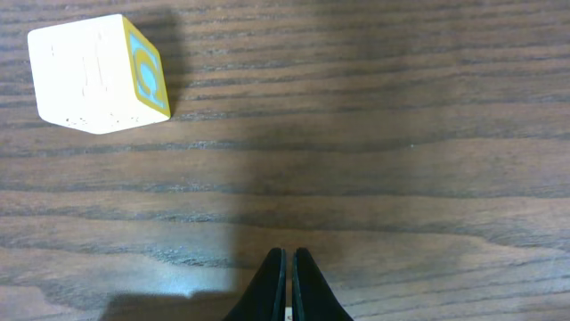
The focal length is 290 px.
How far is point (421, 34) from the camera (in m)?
0.124
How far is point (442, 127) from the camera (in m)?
0.121
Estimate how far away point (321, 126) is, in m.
0.120
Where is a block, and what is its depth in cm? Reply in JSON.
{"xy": [100, 86], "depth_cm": 8.9}
